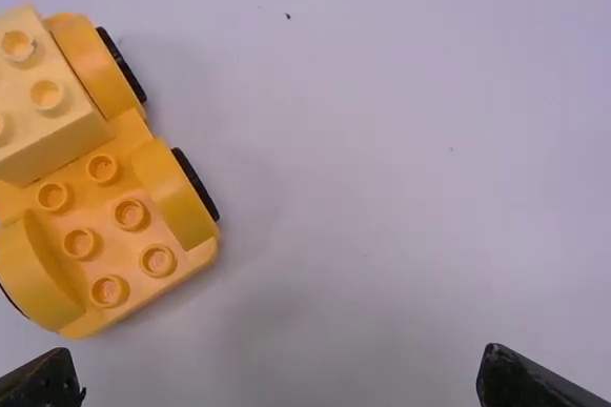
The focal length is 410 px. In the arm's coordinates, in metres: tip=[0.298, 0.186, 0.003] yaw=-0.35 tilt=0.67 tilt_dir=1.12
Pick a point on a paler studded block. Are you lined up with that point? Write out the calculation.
Paler studded block: pixel (16, 88)
Where the gripper would land if lowered vertically: (270, 352)
Error right in the picture ≈ -0.068 m
Error up in the picture ≈ 0.070 m
Picture right, in the arm's axes = (cos(yaw), sin(yaw)) = (cos(-0.35), sin(-0.35)) = (0.939, -0.343)
Picture up, in the arm's axes = (-sin(yaw), cos(yaw)) = (0.343, 0.939)
Move = error right · picture right + error up · picture up = -0.068 · (0.939, -0.343) + 0.070 · (0.343, 0.939) = (-0.040, 0.089) m
New position = tip + move = (0.298, 0.186) + (-0.040, 0.089) = (0.258, 0.275) m
Length of the move = √((-0.040)² + 0.089²) = 0.098 m
Lined up (within 0.02 m)? 0.098 ≥ 0.02, so no
